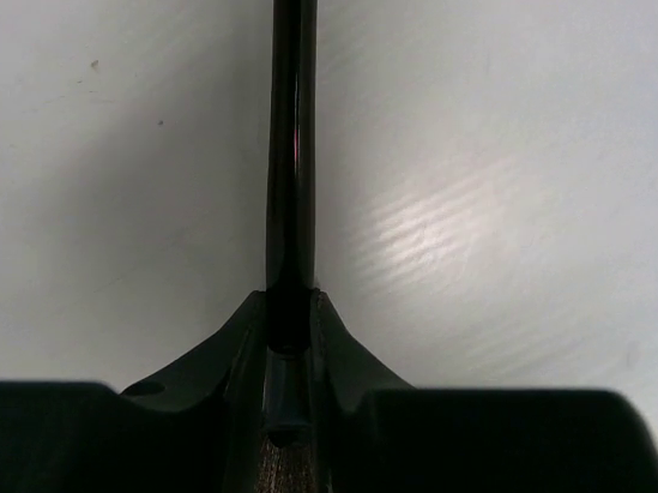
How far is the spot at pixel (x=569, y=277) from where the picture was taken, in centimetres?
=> Roughly 15.0 cm.
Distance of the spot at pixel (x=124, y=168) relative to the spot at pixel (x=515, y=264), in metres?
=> Around 0.127 m.
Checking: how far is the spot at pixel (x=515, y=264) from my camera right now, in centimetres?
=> Its depth is about 14.9 cm.
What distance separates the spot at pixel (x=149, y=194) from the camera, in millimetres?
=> Approximately 147 mm.
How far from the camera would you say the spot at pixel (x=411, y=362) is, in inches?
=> 6.2 in.
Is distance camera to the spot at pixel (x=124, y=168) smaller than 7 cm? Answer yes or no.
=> No
